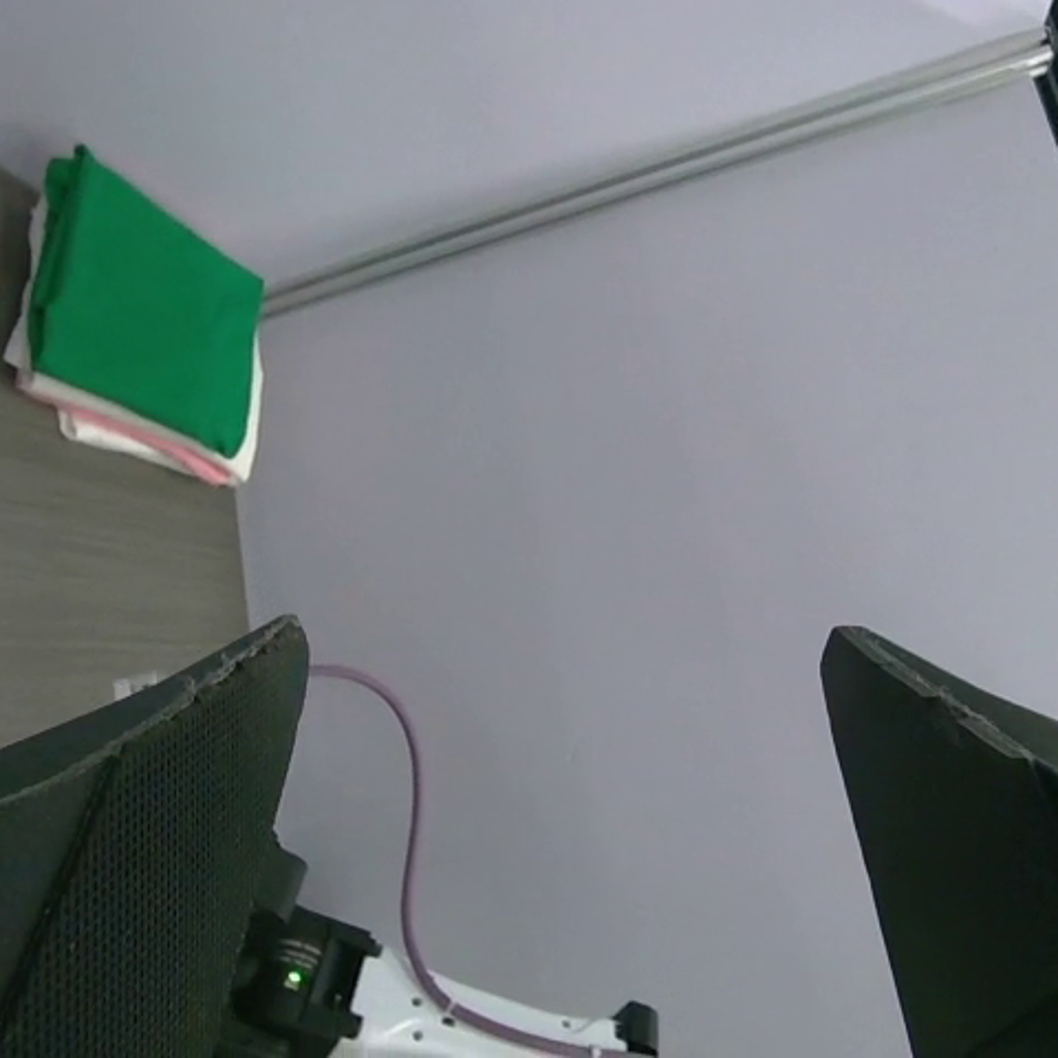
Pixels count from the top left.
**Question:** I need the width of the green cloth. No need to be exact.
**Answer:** approximately 8 inches

